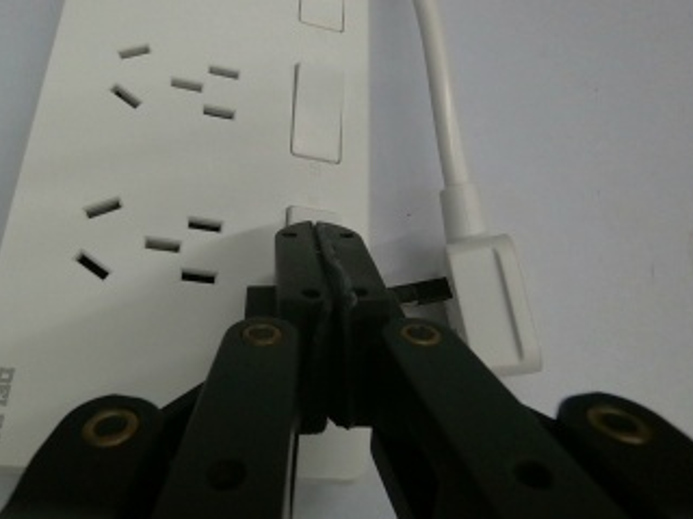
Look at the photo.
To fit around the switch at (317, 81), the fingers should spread 14mm.
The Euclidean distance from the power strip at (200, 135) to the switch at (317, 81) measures 38mm.
